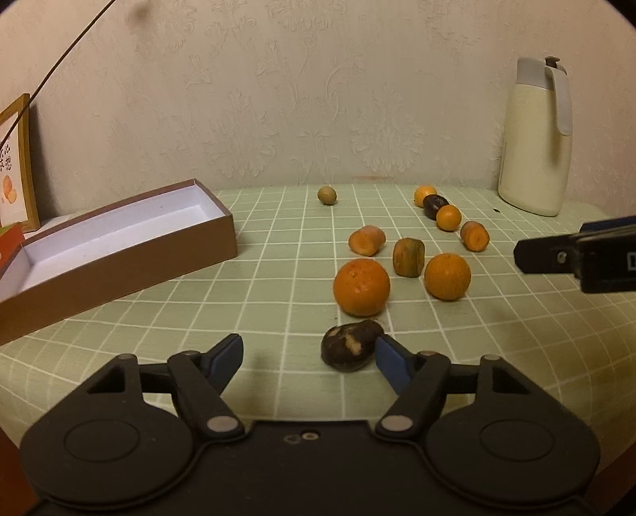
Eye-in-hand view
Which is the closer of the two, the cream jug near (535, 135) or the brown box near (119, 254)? brown box
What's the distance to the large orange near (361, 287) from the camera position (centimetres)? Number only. 20.3
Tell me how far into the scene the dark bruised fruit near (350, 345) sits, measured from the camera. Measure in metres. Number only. 0.163
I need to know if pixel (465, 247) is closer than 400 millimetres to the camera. Yes.
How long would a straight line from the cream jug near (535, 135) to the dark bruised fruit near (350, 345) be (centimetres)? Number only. 44.3
